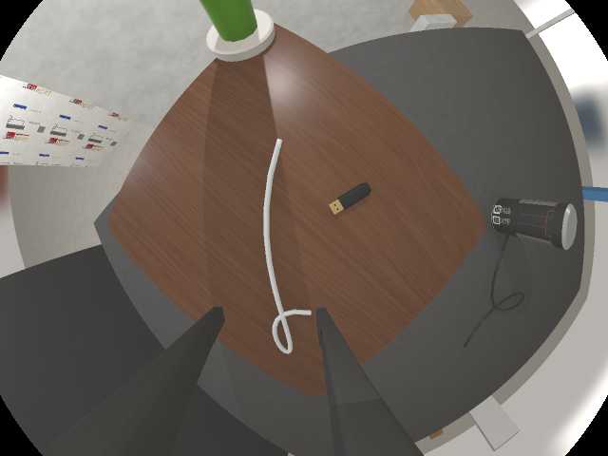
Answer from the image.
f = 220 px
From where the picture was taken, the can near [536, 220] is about 5.8 inches away.
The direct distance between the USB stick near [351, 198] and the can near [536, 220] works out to 9.4 inches.
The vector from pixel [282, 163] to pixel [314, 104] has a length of 3.1 inches.
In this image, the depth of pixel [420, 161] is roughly 8.9 inches.
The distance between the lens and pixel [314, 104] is 8.5 inches.
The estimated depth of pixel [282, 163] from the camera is 8.9 inches.
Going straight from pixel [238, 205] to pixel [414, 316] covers 10.7 inches.
